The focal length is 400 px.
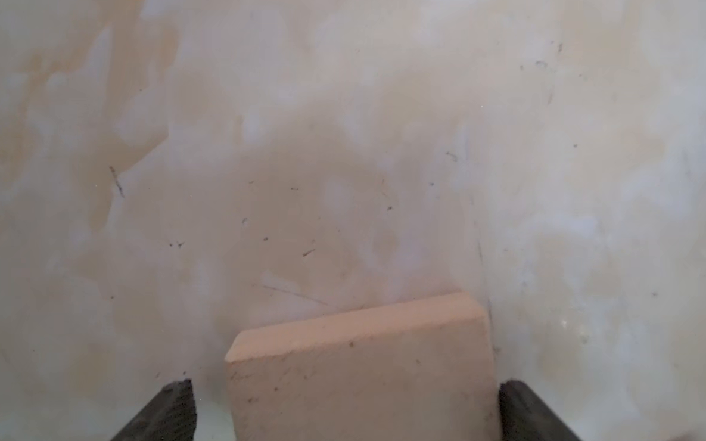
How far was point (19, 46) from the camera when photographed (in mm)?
85

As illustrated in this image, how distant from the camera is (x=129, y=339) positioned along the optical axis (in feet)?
0.312

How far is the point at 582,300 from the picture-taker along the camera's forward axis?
10.2cm

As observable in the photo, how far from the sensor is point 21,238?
9.1 cm

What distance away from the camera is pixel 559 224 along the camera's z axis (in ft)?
0.324

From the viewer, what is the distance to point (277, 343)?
87 mm

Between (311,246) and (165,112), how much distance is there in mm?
45

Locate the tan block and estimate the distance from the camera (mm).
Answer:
[360, 395], 86 mm

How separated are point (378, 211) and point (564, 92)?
0.052m

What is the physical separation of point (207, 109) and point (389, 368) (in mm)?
67

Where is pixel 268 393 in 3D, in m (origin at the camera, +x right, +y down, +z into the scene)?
(-0.017, 0.033, 0.084)

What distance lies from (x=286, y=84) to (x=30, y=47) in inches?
2.31

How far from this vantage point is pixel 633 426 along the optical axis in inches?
4.19

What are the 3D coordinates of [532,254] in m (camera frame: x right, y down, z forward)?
(0.043, 0.007, 0.099)

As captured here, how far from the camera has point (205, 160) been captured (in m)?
0.091
